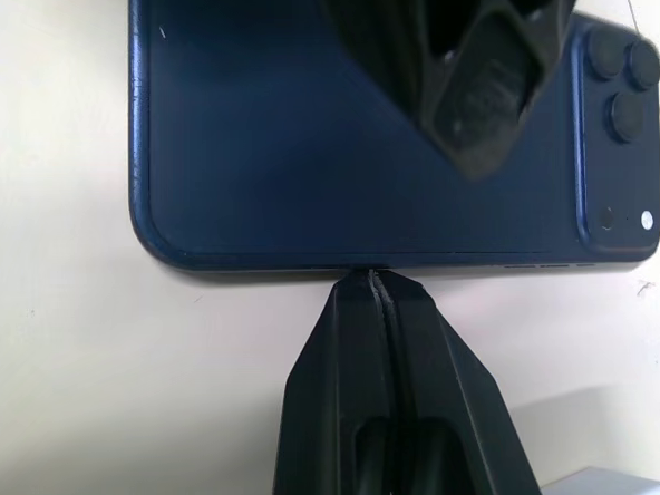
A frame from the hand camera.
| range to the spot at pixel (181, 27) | 8.8 cm |
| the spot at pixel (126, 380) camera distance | 9.0 cm |
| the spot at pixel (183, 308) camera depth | 9.4 cm |
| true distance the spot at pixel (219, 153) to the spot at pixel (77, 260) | 3.6 cm |
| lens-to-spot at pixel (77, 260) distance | 8.9 cm |
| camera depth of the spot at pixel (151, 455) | 9.0 cm |
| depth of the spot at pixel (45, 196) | 8.8 cm |
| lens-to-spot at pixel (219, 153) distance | 9.0 cm |
